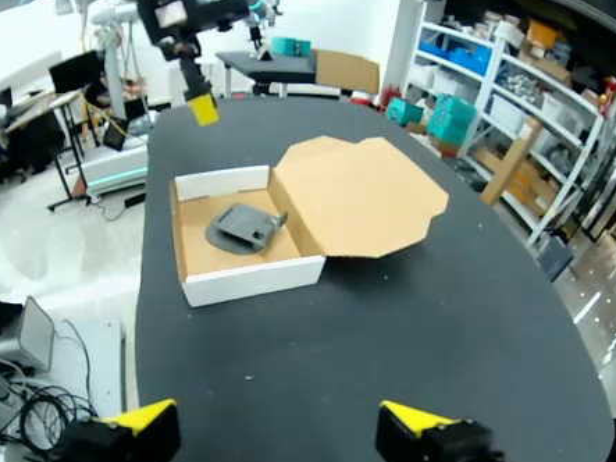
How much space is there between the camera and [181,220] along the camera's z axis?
375mm

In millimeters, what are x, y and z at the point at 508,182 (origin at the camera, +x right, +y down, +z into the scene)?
(1753, -522, 2110)

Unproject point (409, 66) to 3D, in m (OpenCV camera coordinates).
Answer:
(1.353, -2.221, 3.232)

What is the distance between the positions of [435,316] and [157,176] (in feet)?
1.598

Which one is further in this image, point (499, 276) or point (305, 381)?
point (499, 276)

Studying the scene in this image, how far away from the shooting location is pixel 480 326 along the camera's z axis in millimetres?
325

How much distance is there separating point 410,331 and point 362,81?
148.0 centimetres

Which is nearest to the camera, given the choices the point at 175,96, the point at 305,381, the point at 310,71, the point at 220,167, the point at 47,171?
the point at 305,381

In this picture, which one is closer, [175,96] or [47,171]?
[47,171]

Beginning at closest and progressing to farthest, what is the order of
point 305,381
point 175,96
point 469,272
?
point 305,381 → point 469,272 → point 175,96

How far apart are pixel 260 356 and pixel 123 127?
1.841 meters

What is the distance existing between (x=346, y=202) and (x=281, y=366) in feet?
0.688

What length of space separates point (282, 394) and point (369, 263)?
0.202m

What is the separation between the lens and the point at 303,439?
0.198 m

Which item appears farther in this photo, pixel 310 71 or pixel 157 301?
pixel 310 71

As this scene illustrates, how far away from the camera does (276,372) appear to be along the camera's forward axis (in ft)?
0.792

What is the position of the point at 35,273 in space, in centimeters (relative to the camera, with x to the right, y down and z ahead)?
(-149.6, 13.3, 107.8)

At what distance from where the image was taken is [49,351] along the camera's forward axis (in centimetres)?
69.8

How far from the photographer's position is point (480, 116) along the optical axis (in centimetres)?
240.9

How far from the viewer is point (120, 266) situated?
3.979ft

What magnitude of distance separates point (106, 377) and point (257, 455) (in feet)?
2.935

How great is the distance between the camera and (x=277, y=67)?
4.690ft

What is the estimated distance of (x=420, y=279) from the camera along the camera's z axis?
14.43 inches
